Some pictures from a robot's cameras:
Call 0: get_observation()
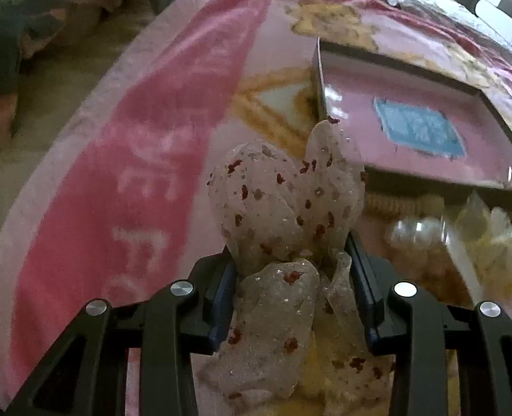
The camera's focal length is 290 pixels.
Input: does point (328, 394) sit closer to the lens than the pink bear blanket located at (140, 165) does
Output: Yes
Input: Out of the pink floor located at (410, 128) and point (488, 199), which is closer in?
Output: Point (488, 199)
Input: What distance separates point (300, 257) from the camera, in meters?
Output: Approximately 0.095 m
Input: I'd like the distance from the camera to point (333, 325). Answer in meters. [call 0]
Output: Approximately 0.091 m
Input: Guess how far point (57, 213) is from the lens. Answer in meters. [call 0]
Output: Approximately 0.191 m
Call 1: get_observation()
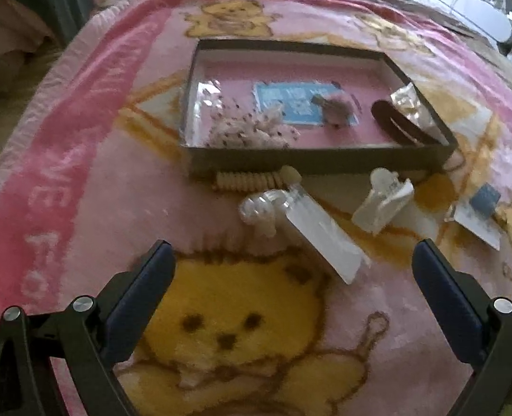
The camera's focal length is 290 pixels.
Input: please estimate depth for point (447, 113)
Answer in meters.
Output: Approximately 0.373 m
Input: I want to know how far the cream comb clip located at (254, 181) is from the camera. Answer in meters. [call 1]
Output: Approximately 0.255 m
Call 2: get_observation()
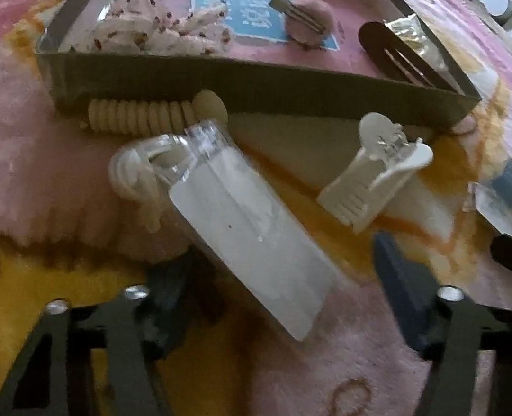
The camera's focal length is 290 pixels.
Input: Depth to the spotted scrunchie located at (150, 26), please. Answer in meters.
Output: Approximately 0.126 m
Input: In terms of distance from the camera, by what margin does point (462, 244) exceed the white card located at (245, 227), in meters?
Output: Approximately 0.053 m
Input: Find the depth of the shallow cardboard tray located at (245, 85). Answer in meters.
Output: Approximately 0.134 m
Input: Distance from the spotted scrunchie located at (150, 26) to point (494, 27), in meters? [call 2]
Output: Approximately 0.963 m
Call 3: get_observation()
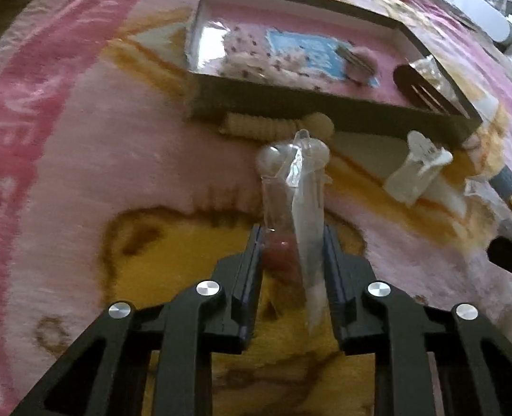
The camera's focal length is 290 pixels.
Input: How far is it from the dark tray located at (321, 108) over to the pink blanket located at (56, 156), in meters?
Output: Approximately 0.192 m
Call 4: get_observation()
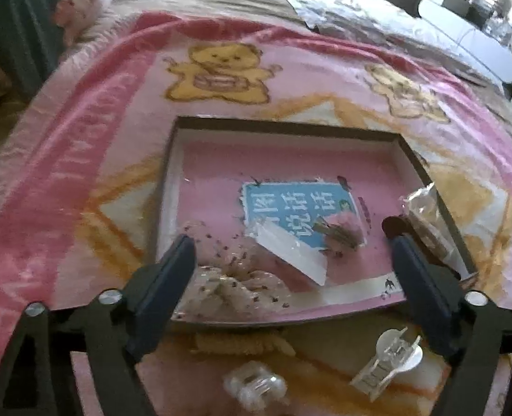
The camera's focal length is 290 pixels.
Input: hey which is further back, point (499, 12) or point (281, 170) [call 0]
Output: Point (499, 12)
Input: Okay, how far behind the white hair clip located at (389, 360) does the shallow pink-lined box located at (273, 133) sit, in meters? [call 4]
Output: Approximately 0.158 m
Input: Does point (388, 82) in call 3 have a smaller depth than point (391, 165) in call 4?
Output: Yes
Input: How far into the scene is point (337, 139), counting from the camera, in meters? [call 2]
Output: Approximately 0.163 m
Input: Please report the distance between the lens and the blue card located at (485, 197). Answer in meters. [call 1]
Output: Approximately 0.246 m
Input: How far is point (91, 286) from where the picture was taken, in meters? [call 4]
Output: Approximately 0.223 m
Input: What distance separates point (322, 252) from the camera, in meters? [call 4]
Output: Approximately 0.275 m
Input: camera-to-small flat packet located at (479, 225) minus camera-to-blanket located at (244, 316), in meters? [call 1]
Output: Approximately 0.043 m
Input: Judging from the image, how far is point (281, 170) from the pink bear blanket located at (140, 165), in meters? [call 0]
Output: Approximately 0.173 m
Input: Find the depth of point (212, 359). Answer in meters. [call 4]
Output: Approximately 0.204 m
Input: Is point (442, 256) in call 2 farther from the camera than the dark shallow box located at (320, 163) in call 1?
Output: No
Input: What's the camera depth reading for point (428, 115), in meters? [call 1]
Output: Approximately 0.311 m
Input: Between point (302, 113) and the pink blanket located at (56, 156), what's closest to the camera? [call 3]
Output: The pink blanket located at (56, 156)
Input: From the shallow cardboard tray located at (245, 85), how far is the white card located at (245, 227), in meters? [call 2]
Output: Approximately 0.076 m
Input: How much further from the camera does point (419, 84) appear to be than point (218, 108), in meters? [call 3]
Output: Approximately 0.069 m
